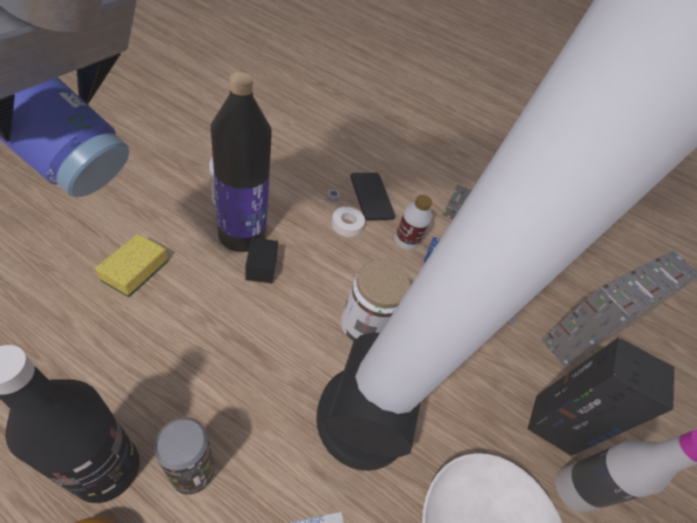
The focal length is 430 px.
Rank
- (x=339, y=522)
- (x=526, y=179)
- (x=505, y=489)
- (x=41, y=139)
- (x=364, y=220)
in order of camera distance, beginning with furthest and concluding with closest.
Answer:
(x=364, y=220)
(x=505, y=489)
(x=339, y=522)
(x=41, y=139)
(x=526, y=179)

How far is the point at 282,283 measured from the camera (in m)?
0.751

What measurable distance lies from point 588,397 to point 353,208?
1.723 feet

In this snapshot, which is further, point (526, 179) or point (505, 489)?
point (505, 489)

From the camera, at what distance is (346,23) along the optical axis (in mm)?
1470

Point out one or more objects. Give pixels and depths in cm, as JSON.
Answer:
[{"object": "sponge", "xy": [132, 265], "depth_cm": 67.6}, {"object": "can", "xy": [185, 455], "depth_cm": 43.6}, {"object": "phone", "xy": [372, 196], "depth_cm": 92.6}]

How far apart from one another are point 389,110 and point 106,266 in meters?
0.821

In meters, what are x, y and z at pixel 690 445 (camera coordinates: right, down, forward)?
(0.359, 0.193, 0.448)

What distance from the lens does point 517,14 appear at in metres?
1.854

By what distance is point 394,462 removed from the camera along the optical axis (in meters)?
0.600

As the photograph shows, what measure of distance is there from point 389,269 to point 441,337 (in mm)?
295

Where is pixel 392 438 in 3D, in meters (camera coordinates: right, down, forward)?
(0.051, 0.206, 0.495)

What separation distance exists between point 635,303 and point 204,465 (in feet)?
2.087

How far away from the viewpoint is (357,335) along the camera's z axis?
26.73 inches

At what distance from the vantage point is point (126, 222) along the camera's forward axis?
0.770 m

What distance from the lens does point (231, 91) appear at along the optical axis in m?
0.571

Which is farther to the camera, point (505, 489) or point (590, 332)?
point (590, 332)

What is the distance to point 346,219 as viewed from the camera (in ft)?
2.887
